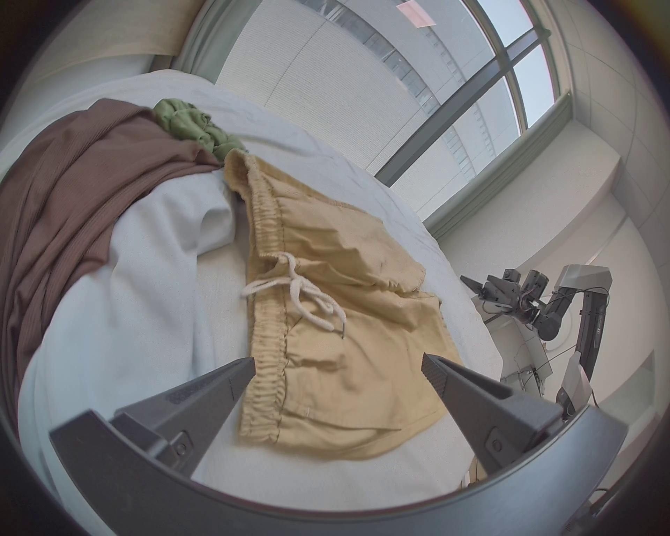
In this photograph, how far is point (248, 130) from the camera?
37.0 cm

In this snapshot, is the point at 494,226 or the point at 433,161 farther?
the point at 494,226

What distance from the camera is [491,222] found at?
60.14 inches

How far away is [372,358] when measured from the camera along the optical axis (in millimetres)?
208

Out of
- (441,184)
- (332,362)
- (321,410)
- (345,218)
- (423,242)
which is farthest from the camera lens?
(441,184)

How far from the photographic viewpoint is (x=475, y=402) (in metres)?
0.045

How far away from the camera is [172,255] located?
0.332 ft

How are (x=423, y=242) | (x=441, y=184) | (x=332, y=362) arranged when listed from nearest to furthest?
(x=332, y=362), (x=423, y=242), (x=441, y=184)

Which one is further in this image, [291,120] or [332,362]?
[291,120]

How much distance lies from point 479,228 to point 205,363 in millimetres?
2307

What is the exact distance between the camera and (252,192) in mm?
165

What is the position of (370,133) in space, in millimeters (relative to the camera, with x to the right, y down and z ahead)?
(245, -949, 1078)

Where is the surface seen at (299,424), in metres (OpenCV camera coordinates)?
(-0.028, 0.122, 0.112)

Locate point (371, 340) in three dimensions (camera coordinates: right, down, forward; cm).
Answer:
(4.8, 9.6, 22.9)

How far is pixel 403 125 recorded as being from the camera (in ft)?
3.482

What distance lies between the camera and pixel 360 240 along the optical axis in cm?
38.4

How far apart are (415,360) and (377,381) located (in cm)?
11.2

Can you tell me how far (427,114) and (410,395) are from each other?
1677 mm

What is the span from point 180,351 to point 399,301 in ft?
0.900

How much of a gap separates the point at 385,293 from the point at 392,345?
81 millimetres

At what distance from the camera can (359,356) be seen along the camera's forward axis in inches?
7.79

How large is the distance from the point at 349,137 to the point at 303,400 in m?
1.383

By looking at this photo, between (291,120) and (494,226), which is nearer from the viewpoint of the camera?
(291,120)
